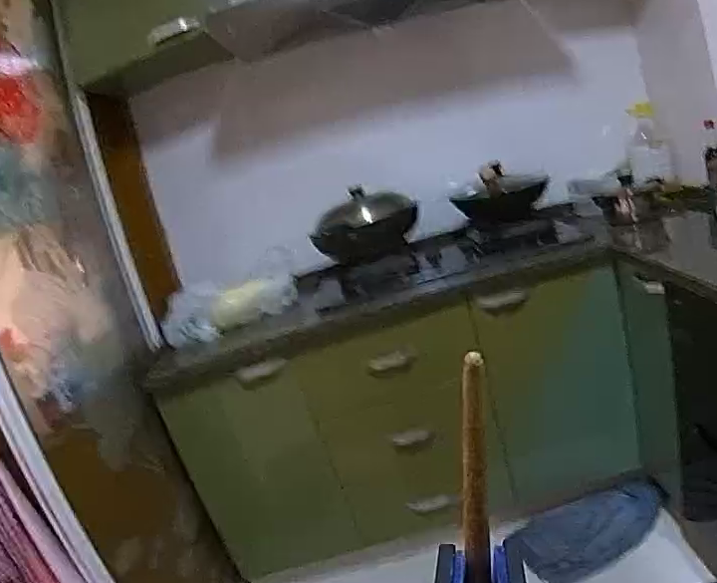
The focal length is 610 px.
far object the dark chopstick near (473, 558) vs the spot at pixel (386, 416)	the spot at pixel (386, 416)
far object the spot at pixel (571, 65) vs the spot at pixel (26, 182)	the spot at pixel (571, 65)
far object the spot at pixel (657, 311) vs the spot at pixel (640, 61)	the spot at pixel (640, 61)
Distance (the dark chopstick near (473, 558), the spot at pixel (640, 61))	2.24 m
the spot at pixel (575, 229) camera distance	1.70 m
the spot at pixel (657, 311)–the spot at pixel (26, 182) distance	1.52 m
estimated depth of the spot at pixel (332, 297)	1.73 m
